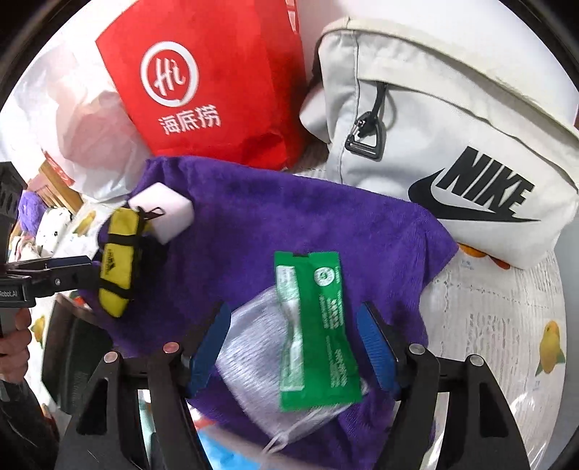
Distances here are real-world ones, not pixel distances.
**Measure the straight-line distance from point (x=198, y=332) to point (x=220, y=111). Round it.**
Looks like 21 cm.

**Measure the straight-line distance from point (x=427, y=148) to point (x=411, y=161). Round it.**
Looks like 2 cm.

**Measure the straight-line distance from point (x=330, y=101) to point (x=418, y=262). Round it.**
Looks like 16 cm.

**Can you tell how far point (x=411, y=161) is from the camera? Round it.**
It's about 15 cm away.

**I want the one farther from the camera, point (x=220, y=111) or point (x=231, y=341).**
Point (x=220, y=111) is the farther one.

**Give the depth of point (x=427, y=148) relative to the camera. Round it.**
I'd estimate 13 cm.

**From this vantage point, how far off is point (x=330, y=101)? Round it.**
Point (x=330, y=101) sits about 17 cm away.

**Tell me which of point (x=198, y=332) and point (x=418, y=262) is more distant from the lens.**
Farther: point (x=418, y=262)

